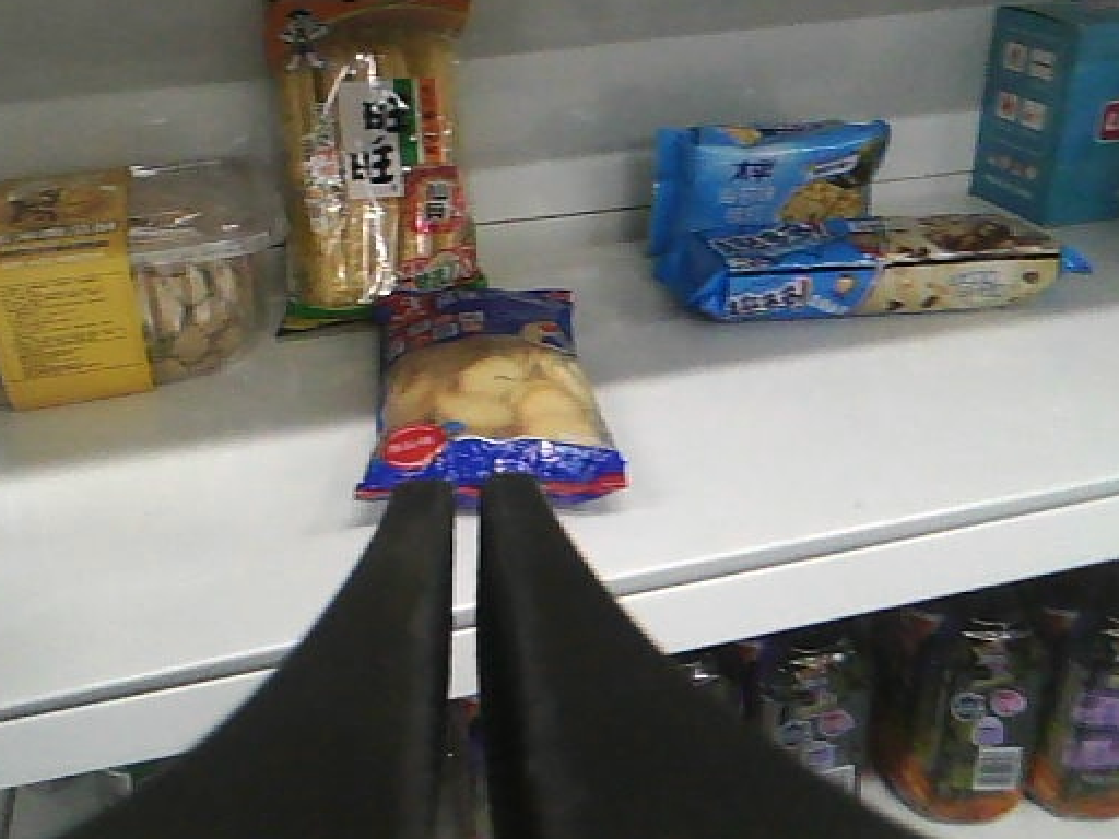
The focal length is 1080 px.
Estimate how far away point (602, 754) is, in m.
0.067
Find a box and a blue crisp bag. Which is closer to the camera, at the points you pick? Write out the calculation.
Box: at (1058, 158), depth ~ 75.8 cm
Blue crisp bag: at (486, 387), depth ~ 51.3 cm
Depths: 51.3 < 75.8
Closer: blue crisp bag
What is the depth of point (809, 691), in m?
0.609
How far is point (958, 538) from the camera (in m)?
0.465
